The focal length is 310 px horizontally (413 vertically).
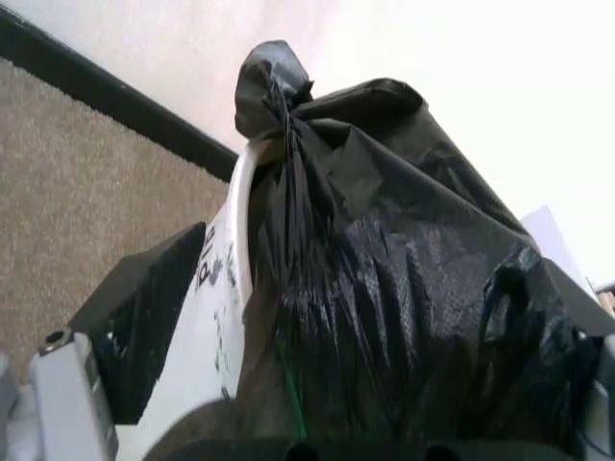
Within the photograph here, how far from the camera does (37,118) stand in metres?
0.385

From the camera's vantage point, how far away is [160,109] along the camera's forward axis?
0.471 m

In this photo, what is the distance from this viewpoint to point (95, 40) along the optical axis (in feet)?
1.273

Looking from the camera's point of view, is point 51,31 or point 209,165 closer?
point 51,31

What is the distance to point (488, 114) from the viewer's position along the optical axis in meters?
0.583

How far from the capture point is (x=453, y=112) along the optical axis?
56.7cm

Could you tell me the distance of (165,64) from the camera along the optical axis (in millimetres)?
423

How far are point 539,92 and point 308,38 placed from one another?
1.469 ft

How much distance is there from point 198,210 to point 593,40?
2.242 feet

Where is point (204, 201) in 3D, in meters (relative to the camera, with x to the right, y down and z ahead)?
(-0.174, -0.040, 0.532)

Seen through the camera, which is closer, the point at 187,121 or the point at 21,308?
the point at 21,308

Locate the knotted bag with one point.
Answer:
[384, 289]

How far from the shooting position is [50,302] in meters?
0.325

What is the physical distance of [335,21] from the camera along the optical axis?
1.367ft

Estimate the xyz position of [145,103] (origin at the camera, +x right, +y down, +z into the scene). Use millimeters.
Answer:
(-238, -144, 458)

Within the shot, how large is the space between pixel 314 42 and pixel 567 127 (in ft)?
1.887

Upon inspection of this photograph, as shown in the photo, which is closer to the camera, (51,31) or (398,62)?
(51,31)

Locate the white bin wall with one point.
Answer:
[219, 318]

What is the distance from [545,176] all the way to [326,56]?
640 millimetres
